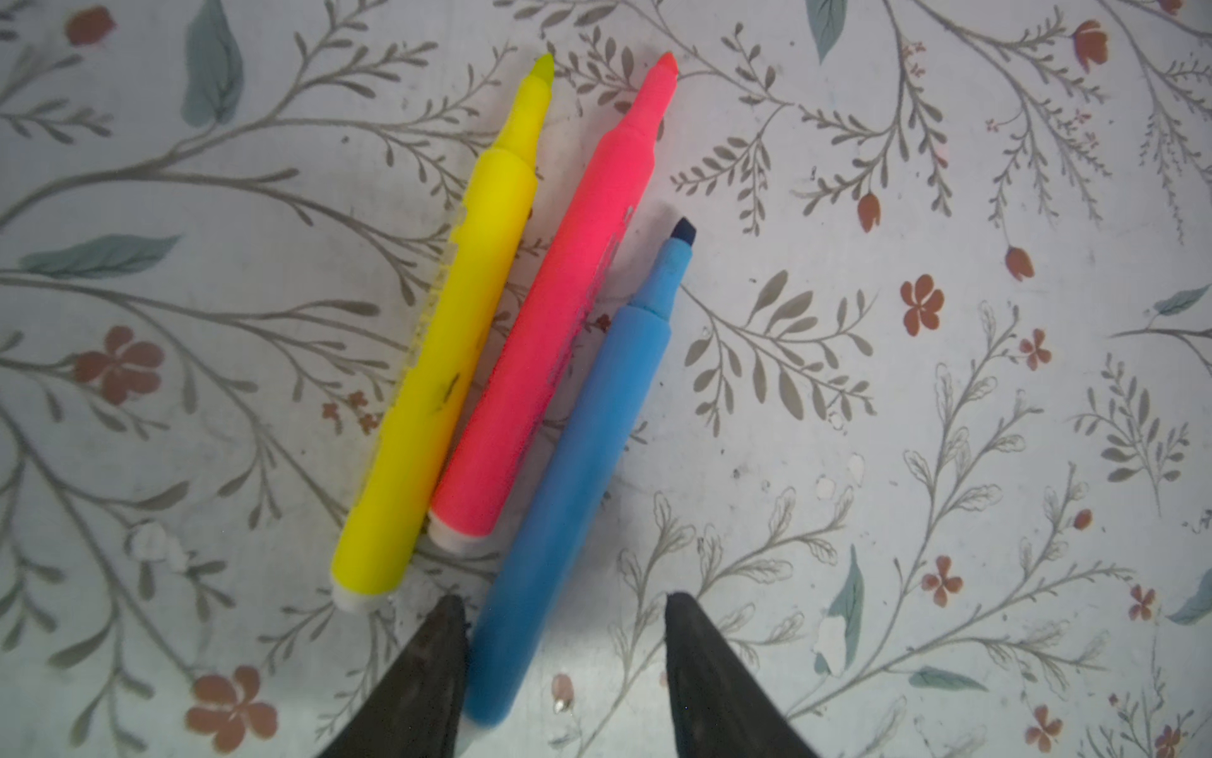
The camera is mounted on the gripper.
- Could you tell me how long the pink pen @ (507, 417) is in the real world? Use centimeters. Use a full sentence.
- Tip to tip, the pink pen @ (507, 417) measures about 12.2 centimetres.
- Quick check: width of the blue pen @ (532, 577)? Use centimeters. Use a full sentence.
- The span of the blue pen @ (532, 577) from edge to edge is 1.4 centimetres.
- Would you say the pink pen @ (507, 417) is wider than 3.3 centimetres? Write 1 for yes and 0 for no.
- 0
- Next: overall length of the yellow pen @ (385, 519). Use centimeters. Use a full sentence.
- Based on the photo, the length of the yellow pen @ (385, 519) is estimated at 12.4 centimetres.
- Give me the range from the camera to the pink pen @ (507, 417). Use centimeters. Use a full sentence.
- The pink pen @ (507, 417) sits 9.4 centimetres from the camera.
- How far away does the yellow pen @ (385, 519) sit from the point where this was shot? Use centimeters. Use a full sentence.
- Along the camera's viewing axis, the yellow pen @ (385, 519) is 9.0 centimetres out.
